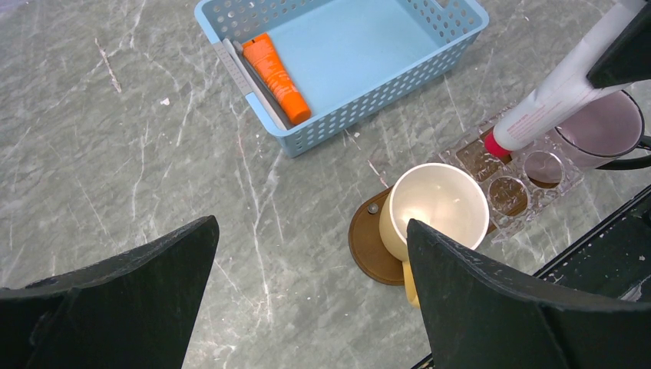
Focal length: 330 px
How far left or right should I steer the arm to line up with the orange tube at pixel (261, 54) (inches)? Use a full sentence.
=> I need to move sideways to line up with the orange tube at pixel (261, 54), and the move is 3.3 in to the left.
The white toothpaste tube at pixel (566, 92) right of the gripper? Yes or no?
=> yes
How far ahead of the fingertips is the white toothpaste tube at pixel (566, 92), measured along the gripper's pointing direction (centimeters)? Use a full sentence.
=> For the fingertips to be even with the white toothpaste tube at pixel (566, 92), the arm must advance 11.9 cm.
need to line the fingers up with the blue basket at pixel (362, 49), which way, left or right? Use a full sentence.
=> With the gripper as reference, the blue basket at pixel (362, 49) sits to the right.
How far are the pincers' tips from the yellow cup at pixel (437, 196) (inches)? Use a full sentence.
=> The gap between the jaw tips and the yellow cup at pixel (437, 196) is about 7.5 in.
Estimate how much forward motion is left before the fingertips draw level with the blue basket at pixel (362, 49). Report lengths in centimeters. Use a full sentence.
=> The axial distance from the jaws to the blue basket at pixel (362, 49) is 36.7 cm.
